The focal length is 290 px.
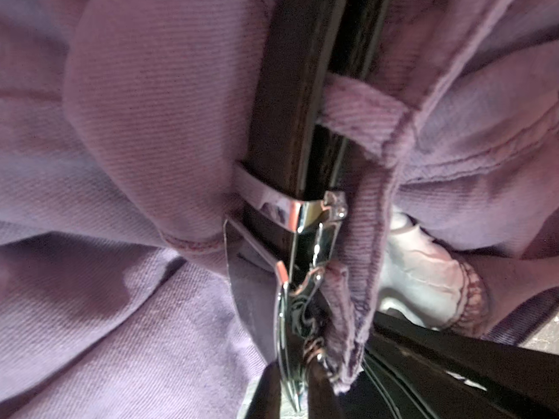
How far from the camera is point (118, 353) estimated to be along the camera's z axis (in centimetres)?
11.3

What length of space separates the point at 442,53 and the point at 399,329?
4.14 inches

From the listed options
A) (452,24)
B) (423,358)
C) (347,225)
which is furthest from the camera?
(423,358)

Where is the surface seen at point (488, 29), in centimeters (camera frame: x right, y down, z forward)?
(4.9, -4.0, 6.5)

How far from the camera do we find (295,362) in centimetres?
9.8

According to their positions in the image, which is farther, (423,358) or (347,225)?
(423,358)

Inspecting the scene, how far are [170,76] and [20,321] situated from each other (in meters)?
0.09

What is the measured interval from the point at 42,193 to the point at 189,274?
0.194 ft

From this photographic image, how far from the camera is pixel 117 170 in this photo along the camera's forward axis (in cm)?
8.7

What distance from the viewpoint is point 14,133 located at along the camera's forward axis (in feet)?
0.28

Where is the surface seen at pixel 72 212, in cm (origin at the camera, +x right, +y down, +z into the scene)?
(-6.6, 0.1, 9.6)

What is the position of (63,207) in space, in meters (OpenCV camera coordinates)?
(-0.067, 0.000, 0.094)

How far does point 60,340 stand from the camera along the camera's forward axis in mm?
101

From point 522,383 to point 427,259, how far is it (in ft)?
0.16

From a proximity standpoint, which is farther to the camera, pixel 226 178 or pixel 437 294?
pixel 437 294

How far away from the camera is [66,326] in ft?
0.33

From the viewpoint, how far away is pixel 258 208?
8.5 centimetres

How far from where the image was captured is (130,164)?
8.6 cm

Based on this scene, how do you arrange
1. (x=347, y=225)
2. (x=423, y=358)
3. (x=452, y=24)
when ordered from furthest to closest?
(x=423, y=358) > (x=347, y=225) > (x=452, y=24)

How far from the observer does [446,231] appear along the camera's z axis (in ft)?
0.36

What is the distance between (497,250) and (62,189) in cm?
16.6

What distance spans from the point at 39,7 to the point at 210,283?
0.10 metres
